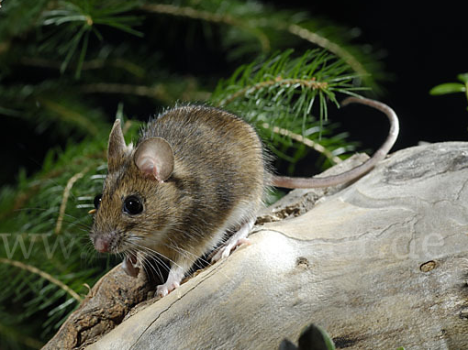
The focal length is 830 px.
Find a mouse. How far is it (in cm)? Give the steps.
Pixel: (195, 188)
Endpoints: (93, 224), (395, 116)
Size in the image = √((395 − 93)² + (224 − 116)²) = 321 px
Actual size ≈ 13.0 cm
Depth = focal length × actual size ÷ size in the image = 830 × 13.0 ÷ 321 = 33.6 cm
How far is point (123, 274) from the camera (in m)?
0.333
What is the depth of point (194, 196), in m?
0.337
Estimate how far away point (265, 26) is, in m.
0.462
